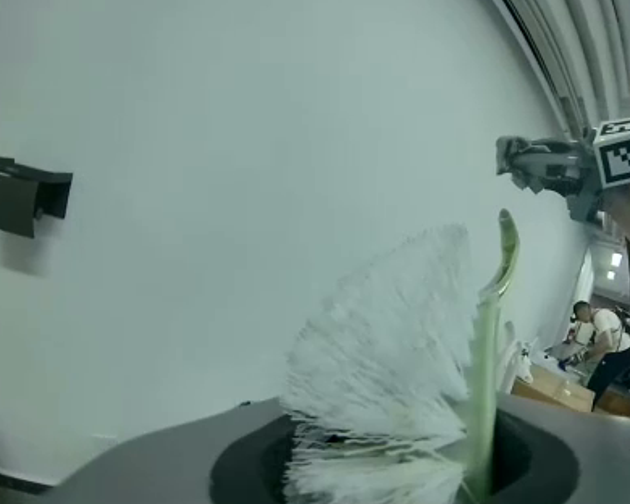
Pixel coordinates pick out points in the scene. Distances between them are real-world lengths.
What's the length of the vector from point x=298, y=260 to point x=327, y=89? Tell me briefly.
The estimated distance from point x=327, y=89 to point x=298, y=260 is 0.485 metres.
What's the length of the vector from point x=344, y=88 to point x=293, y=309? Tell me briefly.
The estimated distance from point x=293, y=309 to point x=344, y=88 is 0.659 metres.
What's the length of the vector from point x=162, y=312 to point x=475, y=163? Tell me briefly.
The estimated distance from point x=475, y=163 to point x=162, y=312 is 1.255 metres.
